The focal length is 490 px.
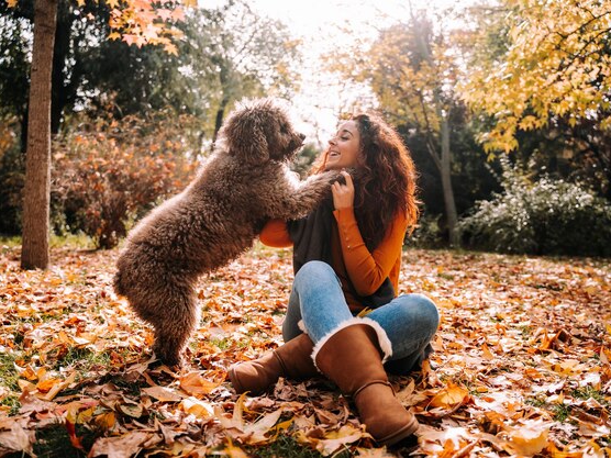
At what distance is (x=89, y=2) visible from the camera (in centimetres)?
1304

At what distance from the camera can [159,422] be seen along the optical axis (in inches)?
81.4

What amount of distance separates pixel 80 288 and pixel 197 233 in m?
2.77

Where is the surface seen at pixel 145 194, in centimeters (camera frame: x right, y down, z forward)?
(-285, -61, 880)

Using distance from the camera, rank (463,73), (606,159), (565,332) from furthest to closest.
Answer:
(606,159) → (463,73) → (565,332)

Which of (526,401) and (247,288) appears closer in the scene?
(526,401)

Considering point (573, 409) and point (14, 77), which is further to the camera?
point (14, 77)

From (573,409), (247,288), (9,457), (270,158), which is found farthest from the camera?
(247,288)

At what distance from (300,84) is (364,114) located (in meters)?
14.2

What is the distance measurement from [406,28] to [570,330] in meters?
10.9

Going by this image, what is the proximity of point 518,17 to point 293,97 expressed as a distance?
1577 centimetres

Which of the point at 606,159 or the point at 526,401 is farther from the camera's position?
the point at 606,159

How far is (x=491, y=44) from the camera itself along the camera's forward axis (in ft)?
43.6

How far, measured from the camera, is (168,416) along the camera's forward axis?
2.16 meters

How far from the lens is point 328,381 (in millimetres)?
2641

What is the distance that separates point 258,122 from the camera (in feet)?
9.37

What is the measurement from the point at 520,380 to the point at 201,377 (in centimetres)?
177

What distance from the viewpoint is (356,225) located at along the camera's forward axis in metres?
2.73

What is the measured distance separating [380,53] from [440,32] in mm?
2713

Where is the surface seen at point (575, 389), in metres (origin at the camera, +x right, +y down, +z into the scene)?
(1.45, 0.87, 2.67)

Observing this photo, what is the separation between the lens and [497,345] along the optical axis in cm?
346

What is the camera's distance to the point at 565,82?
661 cm

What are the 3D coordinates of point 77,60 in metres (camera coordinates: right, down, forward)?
(-6.54, -4.82, 14.14)
